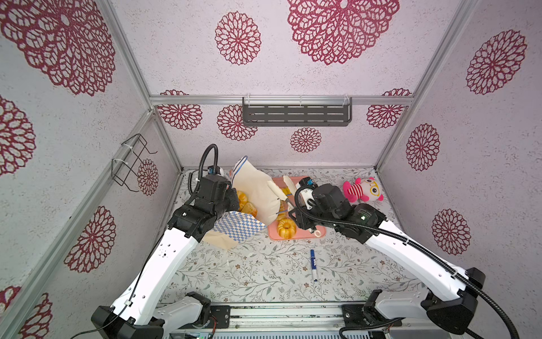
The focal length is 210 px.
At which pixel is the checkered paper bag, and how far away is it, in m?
(229, 228), 0.807 m
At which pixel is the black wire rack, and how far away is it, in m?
(124, 171), 0.774 m
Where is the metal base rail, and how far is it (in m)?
(246, 316), 0.771 m
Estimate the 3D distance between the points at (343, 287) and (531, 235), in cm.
54.8
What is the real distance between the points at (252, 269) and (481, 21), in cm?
117.1
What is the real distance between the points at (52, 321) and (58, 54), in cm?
69.7
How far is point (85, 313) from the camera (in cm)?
63.7
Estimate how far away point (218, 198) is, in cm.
53.7
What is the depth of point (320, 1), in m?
0.703
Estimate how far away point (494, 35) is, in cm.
63.1
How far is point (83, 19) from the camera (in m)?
0.633
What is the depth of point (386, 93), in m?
0.952
